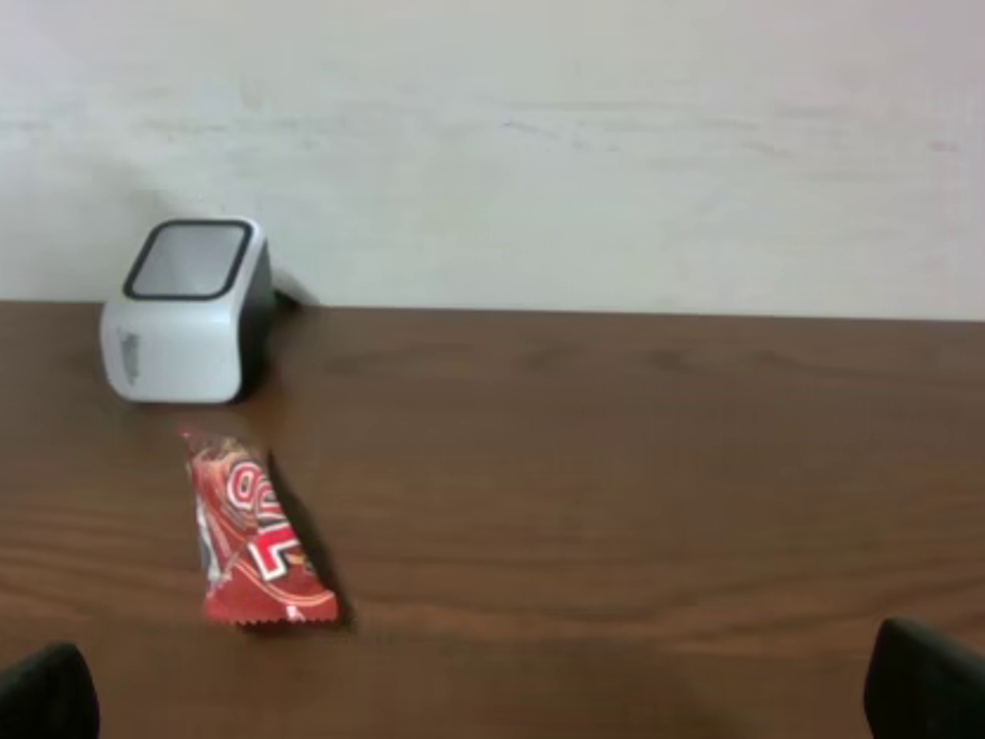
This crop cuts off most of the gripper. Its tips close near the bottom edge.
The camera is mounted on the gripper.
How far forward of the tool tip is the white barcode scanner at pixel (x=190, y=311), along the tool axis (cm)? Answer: Roughly 37.2 cm.
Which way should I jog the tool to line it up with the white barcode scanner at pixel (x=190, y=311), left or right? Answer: Left.
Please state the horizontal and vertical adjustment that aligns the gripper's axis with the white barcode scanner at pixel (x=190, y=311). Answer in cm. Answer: 16.6 cm left, 5.8 cm down.
